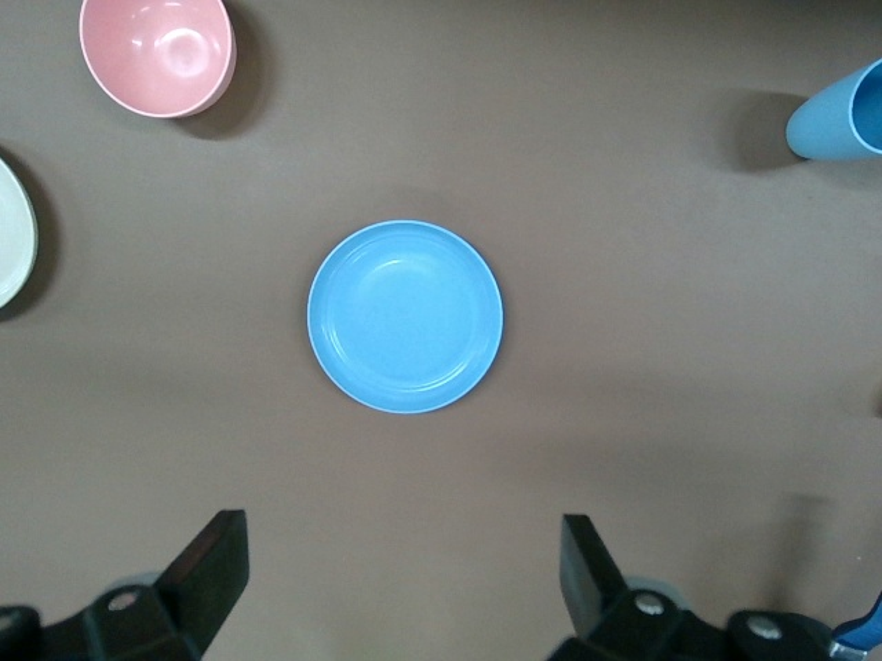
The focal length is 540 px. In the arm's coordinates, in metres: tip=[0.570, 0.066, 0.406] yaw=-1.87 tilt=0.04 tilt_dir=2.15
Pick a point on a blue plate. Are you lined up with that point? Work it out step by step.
Blue plate: at (405, 302)
Where the gripper would land: (440, 333)
Gap right in the image ~ -0.035 m
Gap up in the image ~ 0.033 m
Image right, in the arm's axes = (cos(yaw), sin(yaw)) = (cos(-1.87), sin(-1.87)) = (-0.295, -0.956)
Image up, in the arm's axes = (-sin(yaw), cos(yaw)) = (0.956, -0.295)
Move = gap right * image right + gap up * image up = -0.035 * (-0.295, -0.956) + 0.033 * (0.956, -0.295) = (0.042, 0.024) m
Goal = tip + move = (0.570, 0.066) + (0.042, 0.024) = (0.612, 0.090) m
Length of the move = sqrt(0.042**2 + 0.024**2) = 0.048 m
Lined up (within 0.02 m)? 0.048 >= 0.02, so no
